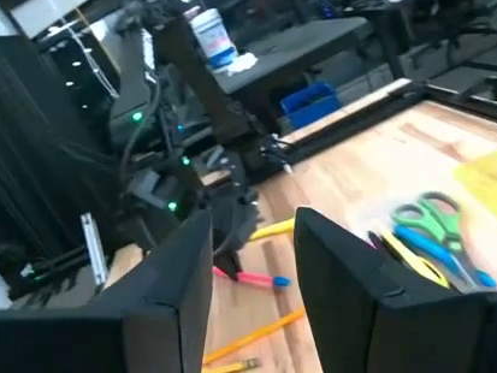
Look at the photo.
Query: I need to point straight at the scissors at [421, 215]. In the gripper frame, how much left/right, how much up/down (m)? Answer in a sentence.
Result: Aligning the claw with the scissors at [421, 215] in the gripper's frame takes 0.238 m to the right and 0.177 m down.
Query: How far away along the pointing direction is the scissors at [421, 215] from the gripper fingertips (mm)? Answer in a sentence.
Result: The scissors at [421, 215] lies ahead of the gripper tips, along the gripper axis, by 316 mm.
